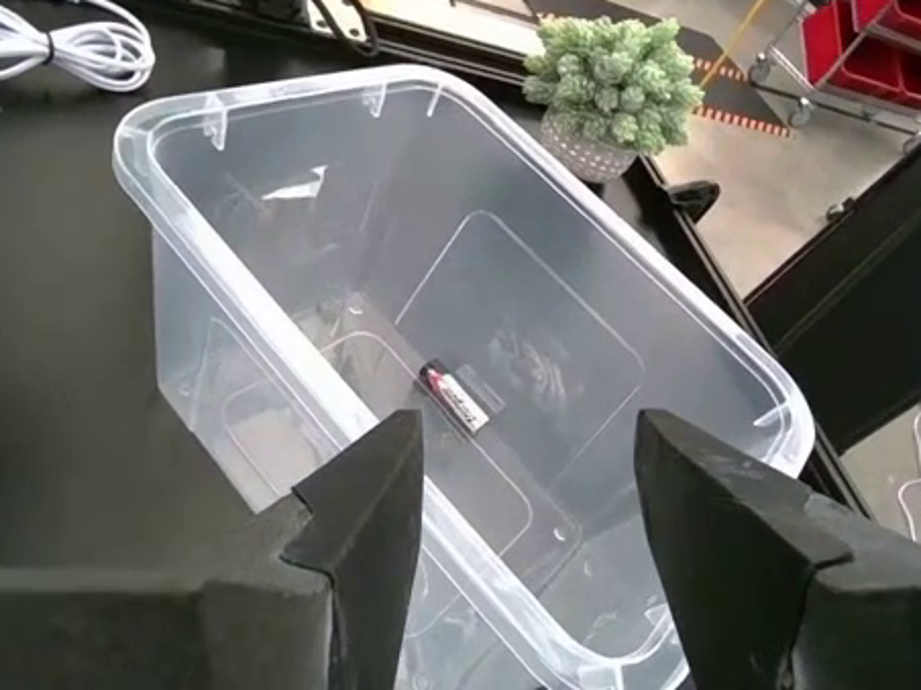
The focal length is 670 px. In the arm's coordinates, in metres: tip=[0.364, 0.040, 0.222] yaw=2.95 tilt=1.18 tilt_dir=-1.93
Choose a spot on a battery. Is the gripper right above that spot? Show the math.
Battery: pixel (459, 397)
Going straight down, the gripper lands: below the picture
Error right in the picture ≈ 0.067 m
Error up in the picture ≈ 0.185 m
Picture right, in the arm's axes = (cos(yaw), sin(yaw)) = (cos(2.95), sin(2.95)) = (-0.982, 0.190)
Picture up, in the arm's axes = (-sin(yaw), cos(yaw)) = (-0.190, -0.982)
Move = error right × picture right + error up × picture up = 0.067 × (-0.982, 0.190) + 0.185 × (-0.190, -0.982) = (-0.101, -0.169) m
Goal = tip + move = (0.364, 0.040) + (-0.101, -0.169) = (0.263, -0.129) m
Distance to move = √((-0.101)² + (-0.169)²) = 0.197 m
Lined up (within 0.02 m)? 0.197 ≥ 0.02, so no
